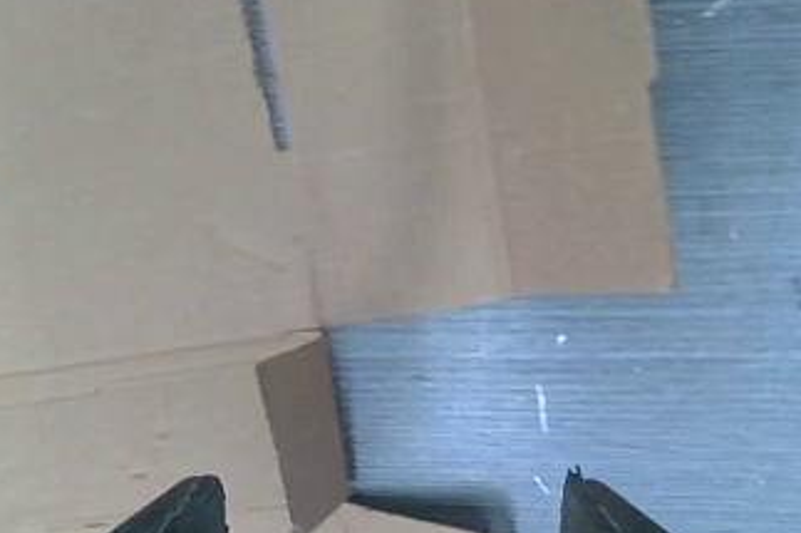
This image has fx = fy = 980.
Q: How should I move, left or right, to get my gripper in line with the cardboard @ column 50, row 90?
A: left
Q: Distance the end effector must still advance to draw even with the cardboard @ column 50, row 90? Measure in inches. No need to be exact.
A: about 8 in
